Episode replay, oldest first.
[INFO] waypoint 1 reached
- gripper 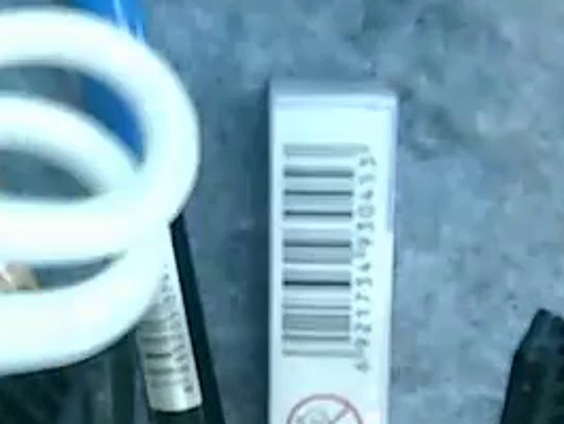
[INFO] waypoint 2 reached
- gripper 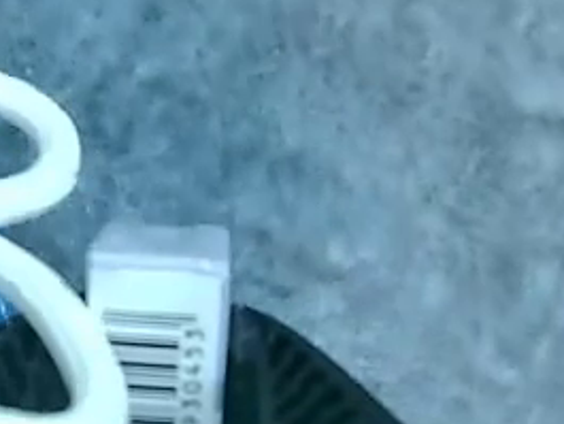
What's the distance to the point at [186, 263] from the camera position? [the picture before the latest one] around 13.5 cm
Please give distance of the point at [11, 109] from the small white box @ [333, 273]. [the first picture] around 4.6 cm
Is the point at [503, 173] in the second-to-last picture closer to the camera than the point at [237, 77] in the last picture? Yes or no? yes
